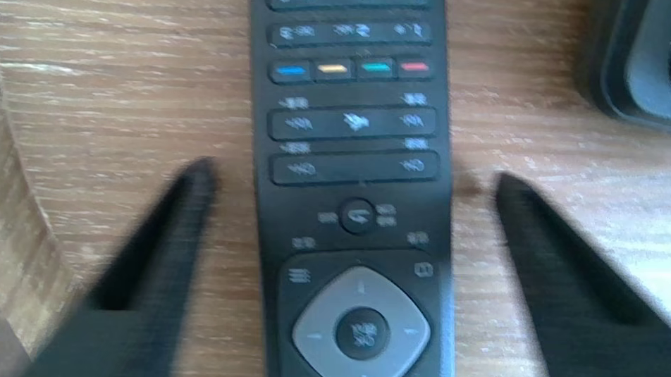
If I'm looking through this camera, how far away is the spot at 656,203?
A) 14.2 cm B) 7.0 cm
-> A
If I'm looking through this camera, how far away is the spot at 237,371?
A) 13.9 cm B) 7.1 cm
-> A
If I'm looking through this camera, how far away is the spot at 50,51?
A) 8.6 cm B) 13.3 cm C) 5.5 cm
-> B
